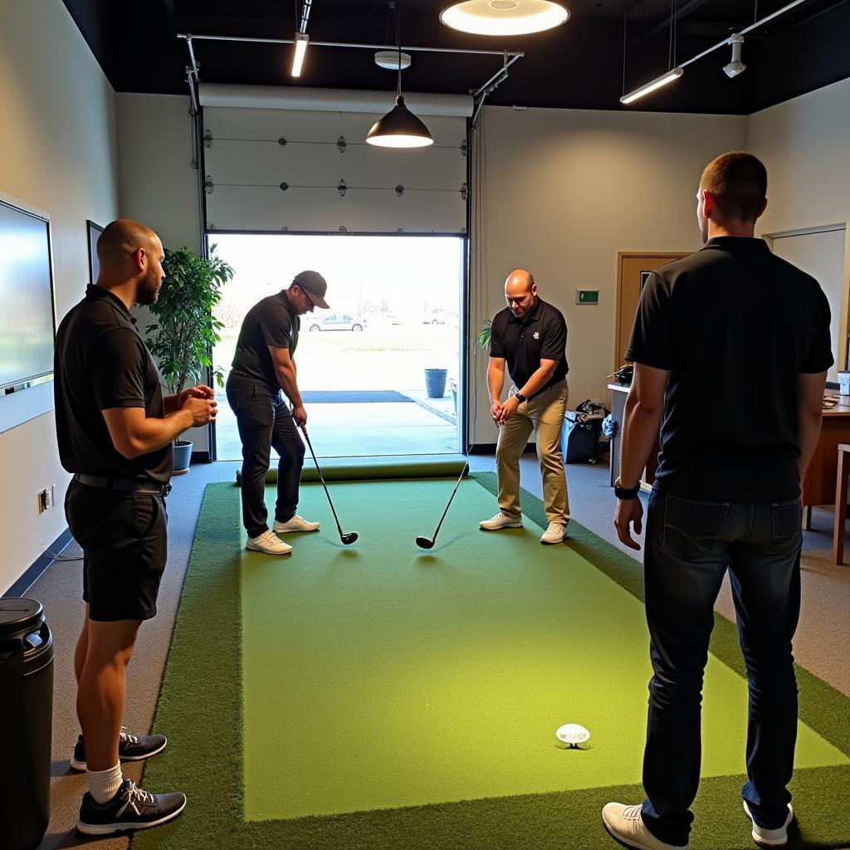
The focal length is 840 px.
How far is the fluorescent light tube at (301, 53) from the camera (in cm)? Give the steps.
Endpoints: (303, 34), (294, 78)
True size ≈ 33.4 cm
Size in the image = sqrt((303 - 294)^2 + (78 - 34)^2) = 45 px
Depth = focal length * true size / size in the image = 840 * 33.4 / 45 = 623.5 cm
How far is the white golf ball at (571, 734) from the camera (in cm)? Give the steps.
Endpoints: (555, 735), (591, 735)
True size ≈ 11.7 cm
Size in the image = 591 - 555 = 36 px
Depth = focal length * true size / size in the image = 840 * 11.7 / 36 = 273.0 cm
